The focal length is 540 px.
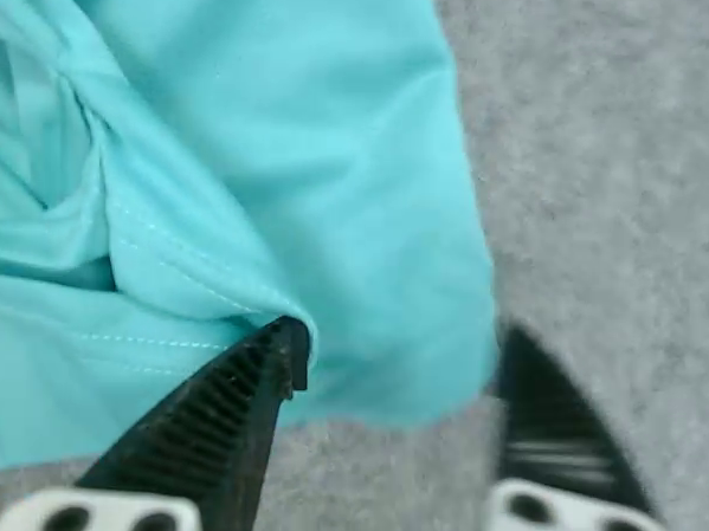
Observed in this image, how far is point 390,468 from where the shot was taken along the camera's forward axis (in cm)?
23.5

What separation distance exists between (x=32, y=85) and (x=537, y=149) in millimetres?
159

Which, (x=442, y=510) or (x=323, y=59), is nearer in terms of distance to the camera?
(x=323, y=59)

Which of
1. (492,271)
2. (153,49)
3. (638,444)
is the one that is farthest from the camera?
(638,444)

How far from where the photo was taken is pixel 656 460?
0.884ft

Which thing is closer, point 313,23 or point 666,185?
point 313,23

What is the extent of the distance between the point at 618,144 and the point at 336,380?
13.2cm

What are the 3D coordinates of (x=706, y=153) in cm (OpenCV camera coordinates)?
(13.3, -4.3, 20.7)

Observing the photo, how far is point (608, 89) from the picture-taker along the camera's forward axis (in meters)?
0.188

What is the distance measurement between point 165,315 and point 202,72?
7.2 cm

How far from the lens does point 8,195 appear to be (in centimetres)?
15.4

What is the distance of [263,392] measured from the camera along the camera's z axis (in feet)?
0.347

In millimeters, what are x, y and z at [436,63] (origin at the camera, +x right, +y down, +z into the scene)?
(24, -60, 161)

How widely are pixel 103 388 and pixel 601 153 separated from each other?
7.40 inches

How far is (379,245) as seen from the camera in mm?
173

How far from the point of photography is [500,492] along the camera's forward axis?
0.078m

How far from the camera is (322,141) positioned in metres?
0.163

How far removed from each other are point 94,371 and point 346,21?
0.129 m

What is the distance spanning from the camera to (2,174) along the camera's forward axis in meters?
0.153

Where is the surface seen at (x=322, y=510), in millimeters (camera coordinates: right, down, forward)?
(-14, 107, 236)

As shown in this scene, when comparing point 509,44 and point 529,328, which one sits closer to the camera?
point 509,44

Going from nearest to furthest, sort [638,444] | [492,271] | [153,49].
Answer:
[153,49] < [492,271] < [638,444]
